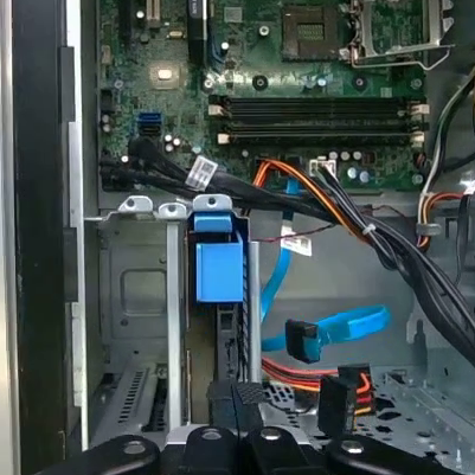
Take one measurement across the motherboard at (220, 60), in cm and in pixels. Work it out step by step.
Physical size: about 23.2 cm
Edges: (100, 60), (422, 62)
Size in pixels = sqrt((422 - 100)^2 + (62 - 60)^2) = 322 px
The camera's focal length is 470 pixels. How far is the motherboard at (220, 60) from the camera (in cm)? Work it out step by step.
Distance from the camera = focal length * physical size / size in pixels = 470 * 23.2 / 322 = 33.9 cm
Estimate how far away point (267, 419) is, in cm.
13.3
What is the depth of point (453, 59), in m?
0.341
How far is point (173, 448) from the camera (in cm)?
11.1
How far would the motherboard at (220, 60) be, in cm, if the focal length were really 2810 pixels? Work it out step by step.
Distance from the camera = focal length * physical size / size in pixels = 2810 * 23.2 / 322 = 202.5 cm
